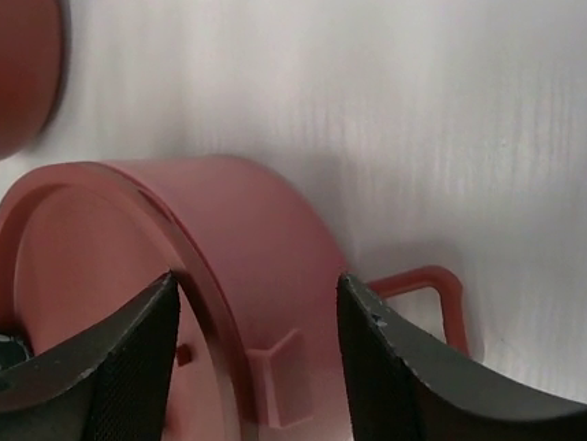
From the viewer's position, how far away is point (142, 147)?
253mm

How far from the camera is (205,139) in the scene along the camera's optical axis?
0.749 ft

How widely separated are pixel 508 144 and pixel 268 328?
86 millimetres

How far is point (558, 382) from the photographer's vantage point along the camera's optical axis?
0.157 m

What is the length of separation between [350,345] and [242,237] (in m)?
0.046

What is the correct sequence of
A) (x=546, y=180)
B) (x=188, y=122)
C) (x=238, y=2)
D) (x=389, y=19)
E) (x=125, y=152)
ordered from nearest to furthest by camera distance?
(x=546, y=180)
(x=389, y=19)
(x=238, y=2)
(x=188, y=122)
(x=125, y=152)

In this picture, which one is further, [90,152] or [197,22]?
[90,152]

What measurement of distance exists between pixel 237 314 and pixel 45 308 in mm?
111

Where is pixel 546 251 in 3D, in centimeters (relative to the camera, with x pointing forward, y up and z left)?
(15.4, -0.9, -7.1)

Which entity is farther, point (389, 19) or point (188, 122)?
point (188, 122)

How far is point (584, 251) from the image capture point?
0.148m

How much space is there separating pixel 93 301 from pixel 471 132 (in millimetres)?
143

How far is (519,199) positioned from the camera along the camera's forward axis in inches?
6.17

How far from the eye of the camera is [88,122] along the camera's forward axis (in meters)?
0.277

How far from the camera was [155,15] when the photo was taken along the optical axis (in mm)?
238

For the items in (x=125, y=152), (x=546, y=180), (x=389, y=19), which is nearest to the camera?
(x=546, y=180)

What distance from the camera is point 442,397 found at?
7.1 centimetres

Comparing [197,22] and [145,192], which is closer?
[145,192]

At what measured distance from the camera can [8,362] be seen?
21.5cm

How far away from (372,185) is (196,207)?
64 mm

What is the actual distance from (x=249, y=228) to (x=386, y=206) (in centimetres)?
5.0

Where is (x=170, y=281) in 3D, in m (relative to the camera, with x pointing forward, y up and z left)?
(0.134, -0.015, 0.031)

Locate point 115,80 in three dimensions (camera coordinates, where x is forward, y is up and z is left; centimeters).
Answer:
(26.0, 7.0, 8.8)
